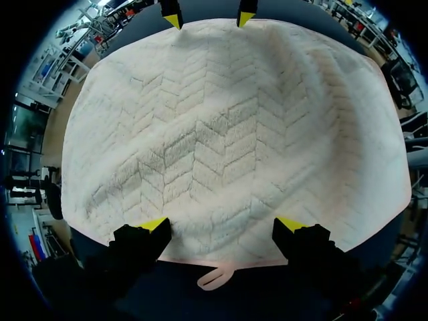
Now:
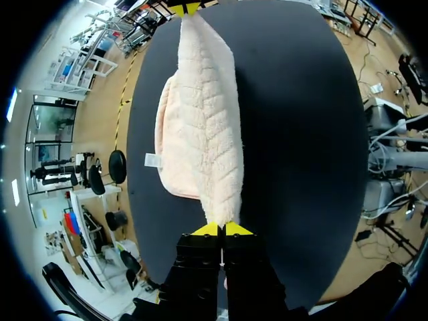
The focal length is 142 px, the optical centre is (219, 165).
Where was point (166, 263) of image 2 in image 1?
out of view
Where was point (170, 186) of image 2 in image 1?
hidden
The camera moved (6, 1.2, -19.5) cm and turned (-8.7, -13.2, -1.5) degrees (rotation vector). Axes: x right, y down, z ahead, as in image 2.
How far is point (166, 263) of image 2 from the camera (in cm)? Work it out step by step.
In image 1: out of view, so can't triangulate
Estimated depth ≈ 36.8 cm
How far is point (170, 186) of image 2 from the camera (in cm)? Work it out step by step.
In image 1: hidden, so can't triangulate
Estimated depth ≈ 32.6 cm
